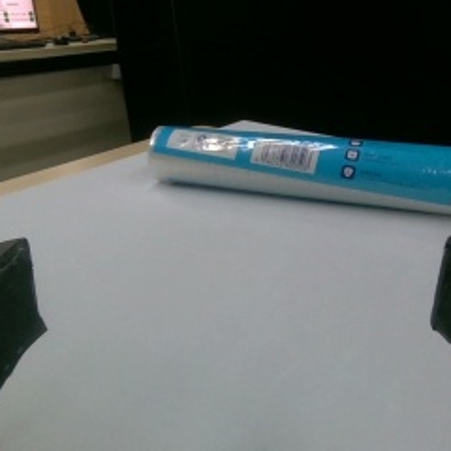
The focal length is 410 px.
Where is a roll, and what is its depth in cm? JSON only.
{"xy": [314, 168], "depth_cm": 37.1}
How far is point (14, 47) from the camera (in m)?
1.391
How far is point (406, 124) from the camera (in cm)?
79.5
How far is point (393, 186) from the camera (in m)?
0.354
